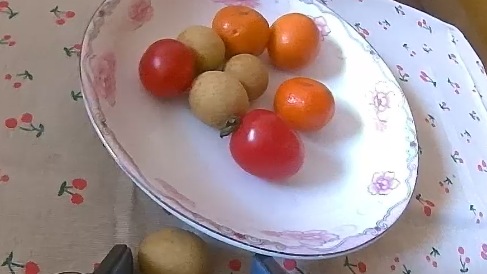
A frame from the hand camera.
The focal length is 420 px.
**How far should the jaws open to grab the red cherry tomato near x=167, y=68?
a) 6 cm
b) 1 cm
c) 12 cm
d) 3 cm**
d

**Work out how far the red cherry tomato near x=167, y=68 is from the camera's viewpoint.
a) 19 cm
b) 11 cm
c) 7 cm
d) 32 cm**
a

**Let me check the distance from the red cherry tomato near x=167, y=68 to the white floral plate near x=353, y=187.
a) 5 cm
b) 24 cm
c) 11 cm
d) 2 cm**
c

